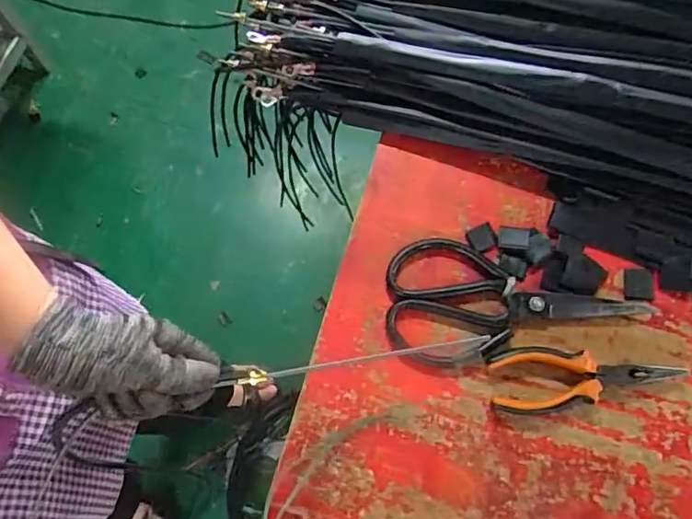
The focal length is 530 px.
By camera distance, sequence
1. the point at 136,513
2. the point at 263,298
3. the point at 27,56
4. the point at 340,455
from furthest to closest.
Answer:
the point at 27,56, the point at 263,298, the point at 136,513, the point at 340,455

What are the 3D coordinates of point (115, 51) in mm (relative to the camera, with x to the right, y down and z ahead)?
(-662, -596, 1533)

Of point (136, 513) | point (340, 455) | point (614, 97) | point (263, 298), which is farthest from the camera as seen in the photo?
point (263, 298)

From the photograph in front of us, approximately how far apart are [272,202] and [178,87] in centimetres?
45.0

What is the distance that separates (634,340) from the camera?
0.469 meters

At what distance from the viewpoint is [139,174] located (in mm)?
1403

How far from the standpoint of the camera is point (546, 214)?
500 mm

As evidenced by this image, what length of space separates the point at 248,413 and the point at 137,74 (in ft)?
3.202

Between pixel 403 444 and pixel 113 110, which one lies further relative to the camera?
pixel 113 110

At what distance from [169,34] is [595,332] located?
149.9cm

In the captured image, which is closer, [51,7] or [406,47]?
[406,47]

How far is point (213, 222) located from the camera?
1.368m

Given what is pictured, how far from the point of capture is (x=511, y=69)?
1.584 feet

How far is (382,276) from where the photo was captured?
477 mm

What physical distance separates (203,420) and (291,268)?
1.326 feet

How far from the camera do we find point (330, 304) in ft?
1.554

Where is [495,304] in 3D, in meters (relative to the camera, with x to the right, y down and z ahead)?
(0.132, 0.039, 0.470)

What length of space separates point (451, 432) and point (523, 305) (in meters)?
0.125

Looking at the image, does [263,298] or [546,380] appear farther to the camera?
[263,298]

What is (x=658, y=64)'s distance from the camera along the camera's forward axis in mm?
493

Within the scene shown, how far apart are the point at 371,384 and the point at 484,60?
0.307 meters

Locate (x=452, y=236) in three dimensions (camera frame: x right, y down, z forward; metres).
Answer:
(0.099, -0.021, 0.498)

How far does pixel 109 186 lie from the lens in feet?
4.519
